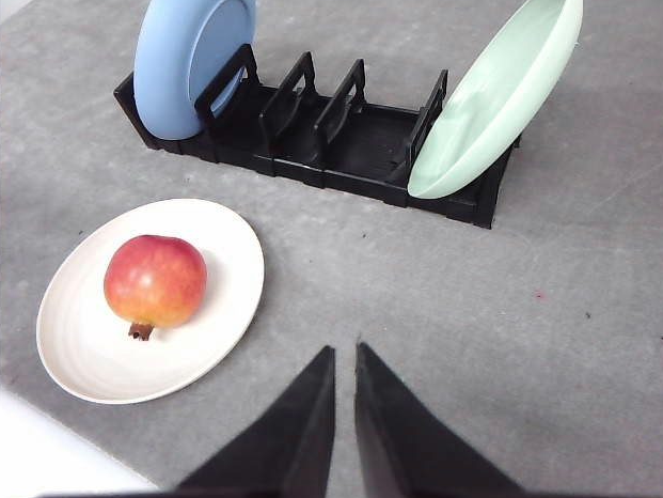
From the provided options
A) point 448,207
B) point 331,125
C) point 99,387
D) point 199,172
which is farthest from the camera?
point 199,172

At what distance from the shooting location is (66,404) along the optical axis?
1.321 ft

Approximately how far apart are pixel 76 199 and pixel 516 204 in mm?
459

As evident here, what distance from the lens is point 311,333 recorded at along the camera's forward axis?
40.1 centimetres

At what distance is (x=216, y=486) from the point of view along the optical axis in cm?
6.8

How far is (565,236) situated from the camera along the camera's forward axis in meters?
0.411

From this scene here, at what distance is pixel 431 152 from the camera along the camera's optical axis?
45.0cm

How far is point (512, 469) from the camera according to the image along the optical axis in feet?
1.052

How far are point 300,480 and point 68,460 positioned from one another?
382 millimetres

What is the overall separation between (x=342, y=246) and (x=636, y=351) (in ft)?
0.808

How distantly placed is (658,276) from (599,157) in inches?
5.16

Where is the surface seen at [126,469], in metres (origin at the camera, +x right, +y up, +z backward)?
(-0.151, -0.163, -0.364)

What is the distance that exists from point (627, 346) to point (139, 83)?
444mm

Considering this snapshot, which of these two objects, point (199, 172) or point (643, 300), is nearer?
point (643, 300)

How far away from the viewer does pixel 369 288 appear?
1.365 ft

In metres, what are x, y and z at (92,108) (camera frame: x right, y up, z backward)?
(-0.307, 0.180, -0.631)

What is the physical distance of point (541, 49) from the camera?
0.295 metres

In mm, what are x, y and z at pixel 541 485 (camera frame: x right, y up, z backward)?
(137, -154, -312)

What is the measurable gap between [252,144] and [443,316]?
0.272 metres

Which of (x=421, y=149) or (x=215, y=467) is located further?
(x=421, y=149)

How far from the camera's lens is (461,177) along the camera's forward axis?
13.53 inches

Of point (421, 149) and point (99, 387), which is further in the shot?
point (421, 149)

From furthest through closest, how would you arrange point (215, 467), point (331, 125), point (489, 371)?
point (331, 125) → point (489, 371) → point (215, 467)
